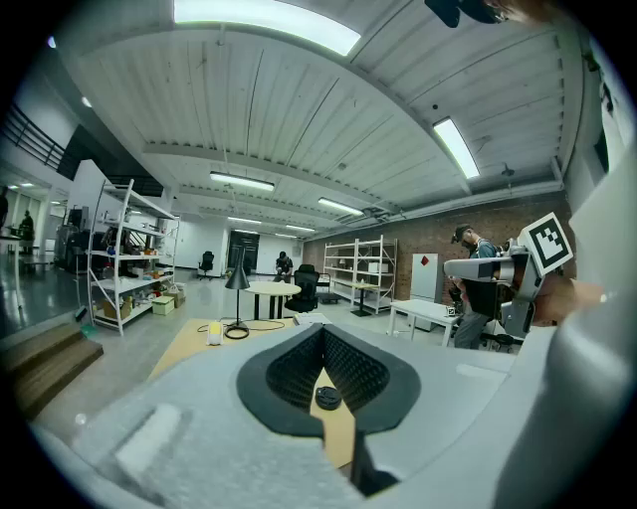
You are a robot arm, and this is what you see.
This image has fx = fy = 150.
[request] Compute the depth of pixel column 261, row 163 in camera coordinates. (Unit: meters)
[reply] Approx. 2.168 m
